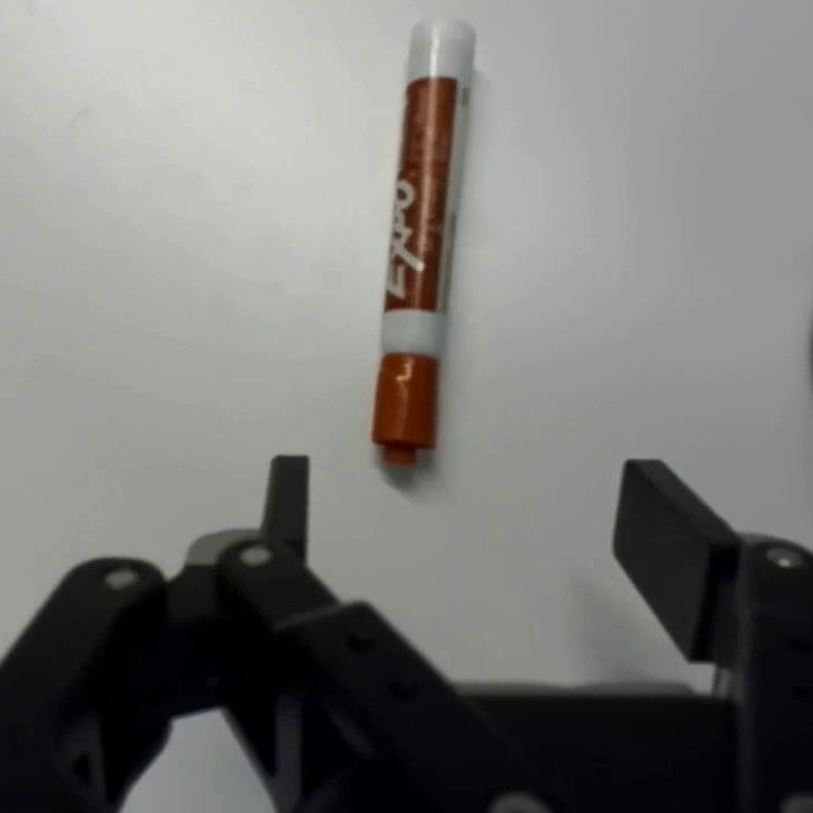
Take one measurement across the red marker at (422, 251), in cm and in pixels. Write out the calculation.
Physical size ~ 1.7 cm
Edge pixels: (389, 248), (452, 254)
Size in pixels = sqrt((452 - 389)**2 + (254 - 248)**2) = 63 px
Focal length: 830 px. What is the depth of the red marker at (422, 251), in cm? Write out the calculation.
Distance from the camera = focal length * physical size / size in pixels = 830 * 1.7 / 63 = 22.4 cm
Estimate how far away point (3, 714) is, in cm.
8.9
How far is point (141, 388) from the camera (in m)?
0.231
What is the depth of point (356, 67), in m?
0.239
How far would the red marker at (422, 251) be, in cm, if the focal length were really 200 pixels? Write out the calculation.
Distance from the camera = focal length * physical size / size in pixels = 200 * 1.7 / 63 = 5.4 cm
